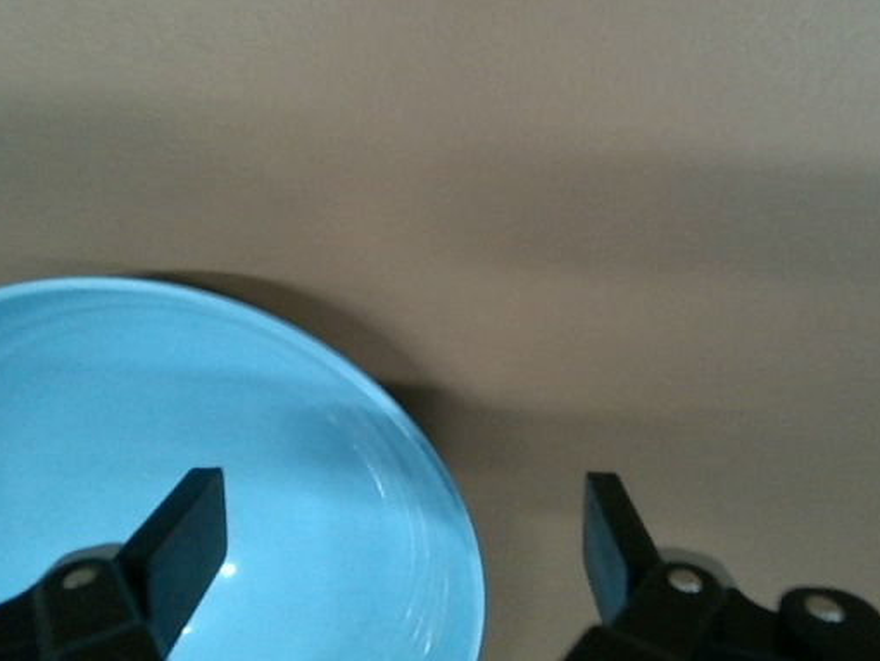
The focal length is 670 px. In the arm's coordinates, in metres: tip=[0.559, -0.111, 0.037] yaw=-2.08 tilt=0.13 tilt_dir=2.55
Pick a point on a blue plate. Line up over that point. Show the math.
Blue plate: pixel (61, 401)
Going straight down, the gripper lands at: (415, 449)
Error right in the picture ≈ -0.106 m
Error up in the picture ≈ 0.006 m
Picture right, in the arm's axes = (cos(yaw), sin(yaw)) = (cos(-2.08), sin(-2.08)) = (-0.487, -0.873)
Picture up, in the arm's axes = (-sin(yaw), cos(yaw)) = (0.873, -0.487)
Move = error right × picture right + error up × picture up = -0.106 × (-0.487, -0.873) + 0.006 × (0.873, -0.487) = (0.057, 0.090) m
Target = tip + move = (0.559, -0.111) + (0.057, 0.090) = (0.616, -0.021) m
Distance to move = √(0.057² + 0.090²) = 0.107 m
Lined up before the move (within 0.02 m)? 0.107 ≥ 0.02, so no
